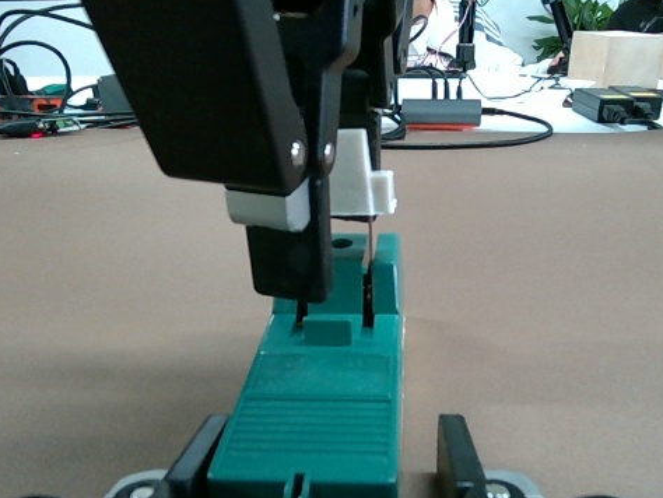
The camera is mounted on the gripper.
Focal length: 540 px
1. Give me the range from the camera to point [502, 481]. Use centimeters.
11.1
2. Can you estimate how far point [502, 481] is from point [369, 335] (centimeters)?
6.8
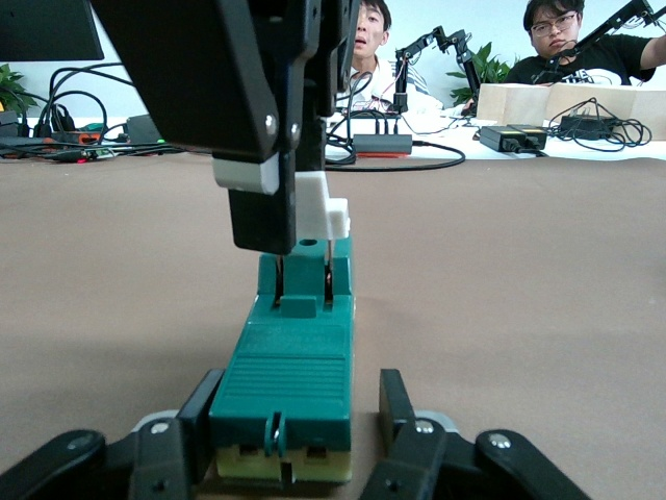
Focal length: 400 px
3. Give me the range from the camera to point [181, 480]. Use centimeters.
8.5
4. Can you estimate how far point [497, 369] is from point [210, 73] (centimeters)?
16.4
